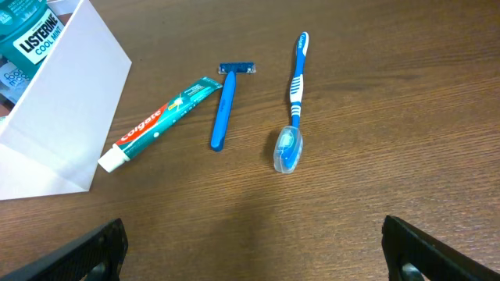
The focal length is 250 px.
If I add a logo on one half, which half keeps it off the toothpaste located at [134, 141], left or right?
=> Right.
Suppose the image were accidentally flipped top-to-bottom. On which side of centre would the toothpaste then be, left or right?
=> Left.
